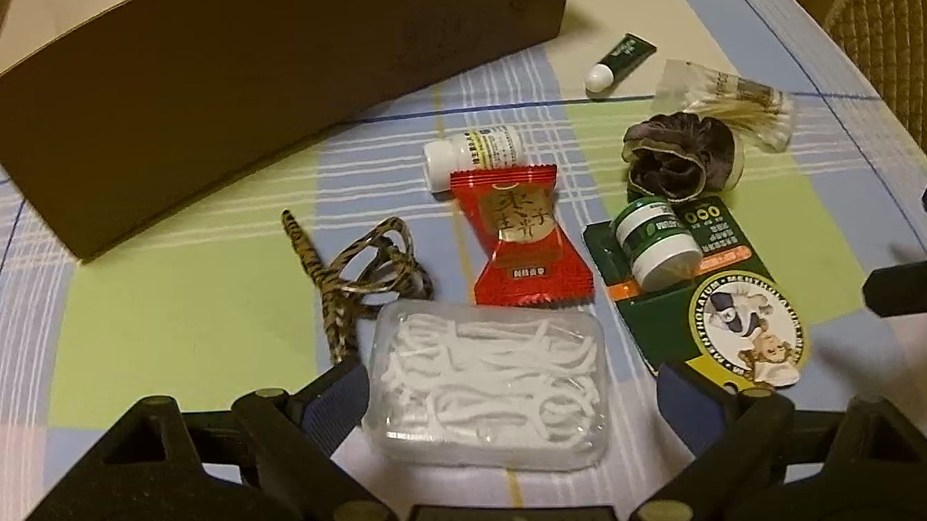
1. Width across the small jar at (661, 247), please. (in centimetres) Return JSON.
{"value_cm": 2.9}
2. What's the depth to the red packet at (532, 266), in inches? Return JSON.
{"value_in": 8.5}
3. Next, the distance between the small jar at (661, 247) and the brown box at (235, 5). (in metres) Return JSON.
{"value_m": 0.210}
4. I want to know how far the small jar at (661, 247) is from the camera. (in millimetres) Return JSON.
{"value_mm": 214}
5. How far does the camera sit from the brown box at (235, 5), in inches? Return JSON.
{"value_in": 7.1}
